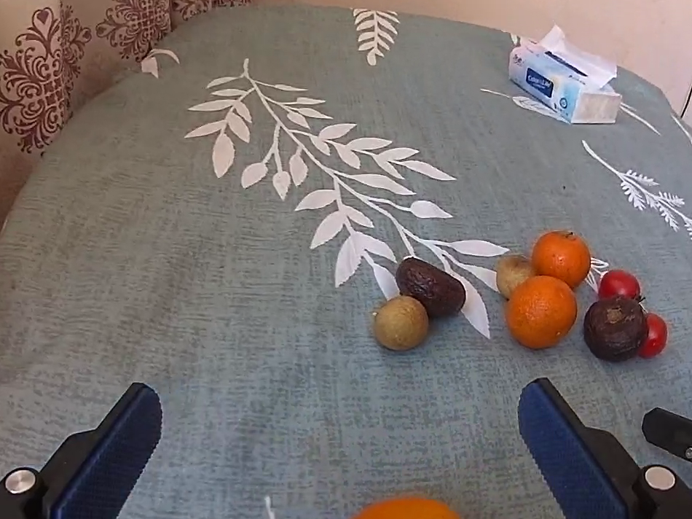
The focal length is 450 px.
As a diptych made by cutting this image in two, which panel omits the part of the white-and-blue tissue box at (563,93), right or left?
left

Counting sideways only, which of the small tan fruit at (513,274) or the round tan-green fruit at (400,324) sits farther from the left side of the frame?
the small tan fruit

Pushing the white-and-blue tissue box at (563,93) rightward: does that bring it nearer the image centre?
no

